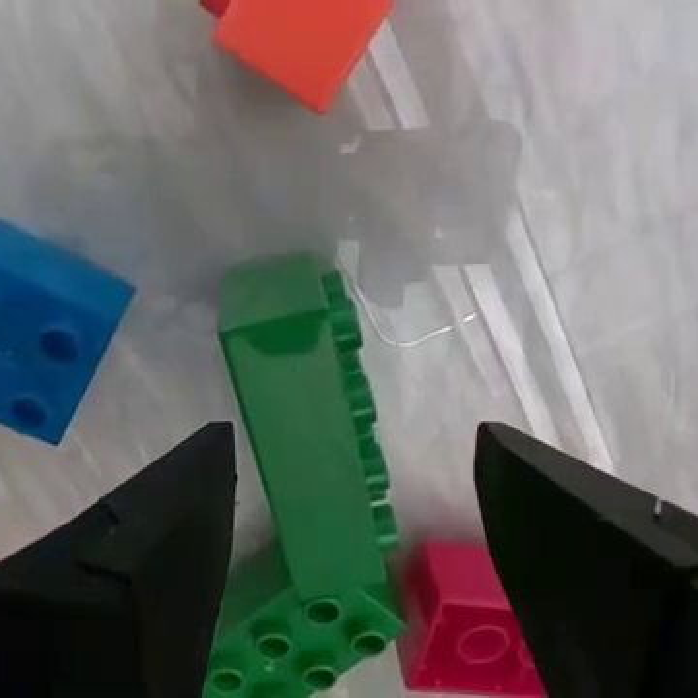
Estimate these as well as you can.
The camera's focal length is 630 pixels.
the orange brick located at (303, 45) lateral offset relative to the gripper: Left by 0.3 inches.
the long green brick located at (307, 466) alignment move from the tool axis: Left by 0.3 inches, down by 0.3 inches.
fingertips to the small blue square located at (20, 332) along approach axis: 0.7 inches.
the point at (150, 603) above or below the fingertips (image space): Below.
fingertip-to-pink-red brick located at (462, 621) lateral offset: Right by 1.2 inches.
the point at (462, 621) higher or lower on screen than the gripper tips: Lower.
